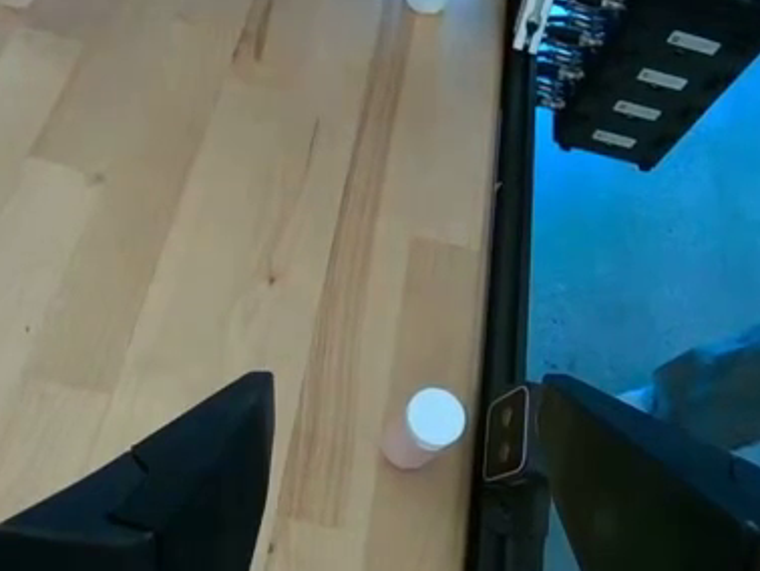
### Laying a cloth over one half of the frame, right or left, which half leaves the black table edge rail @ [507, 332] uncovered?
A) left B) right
A

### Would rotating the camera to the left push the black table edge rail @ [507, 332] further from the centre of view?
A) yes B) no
A

